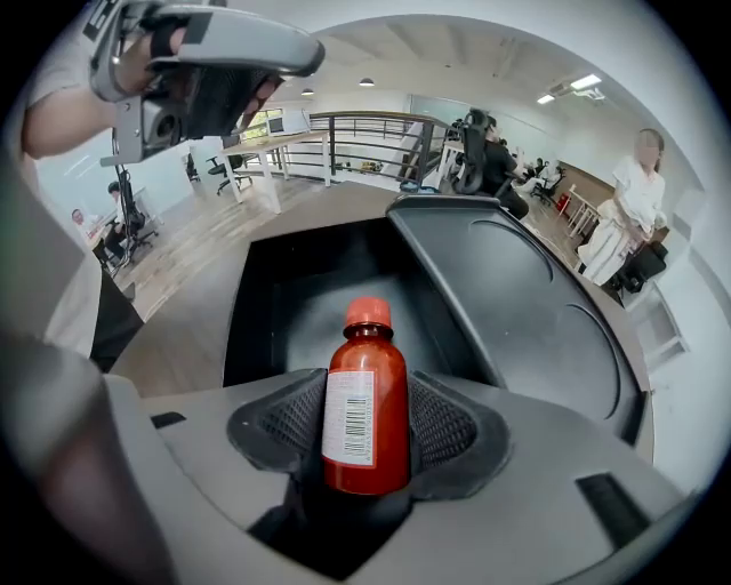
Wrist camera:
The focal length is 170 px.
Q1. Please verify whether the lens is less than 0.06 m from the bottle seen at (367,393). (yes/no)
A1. no

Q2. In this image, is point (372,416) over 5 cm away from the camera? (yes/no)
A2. yes

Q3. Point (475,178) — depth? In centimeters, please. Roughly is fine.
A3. It's roughly 138 cm from the lens.

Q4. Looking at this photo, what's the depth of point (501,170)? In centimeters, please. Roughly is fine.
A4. I'd estimate 119 cm.

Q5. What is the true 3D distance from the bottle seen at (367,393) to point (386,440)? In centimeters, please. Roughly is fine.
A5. Approximately 3 cm.

